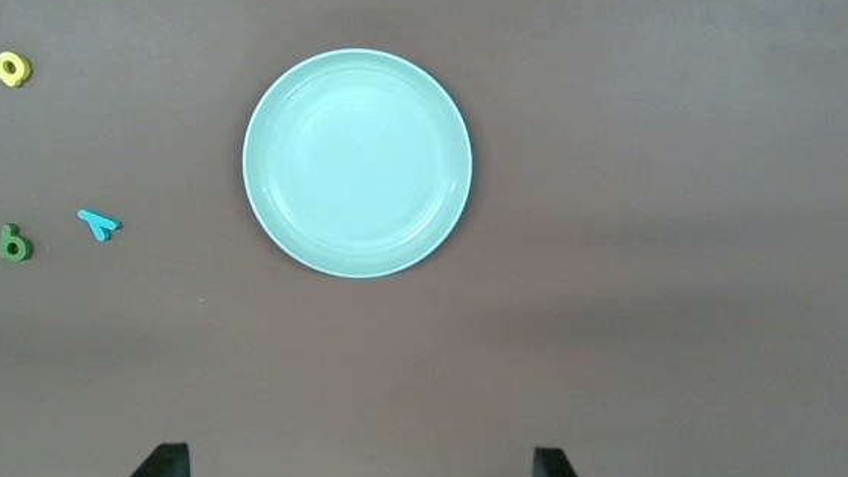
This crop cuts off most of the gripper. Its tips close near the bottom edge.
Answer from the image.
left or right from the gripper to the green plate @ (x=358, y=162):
Left
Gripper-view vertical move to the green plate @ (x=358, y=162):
Up
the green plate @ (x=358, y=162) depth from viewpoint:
0.526 m
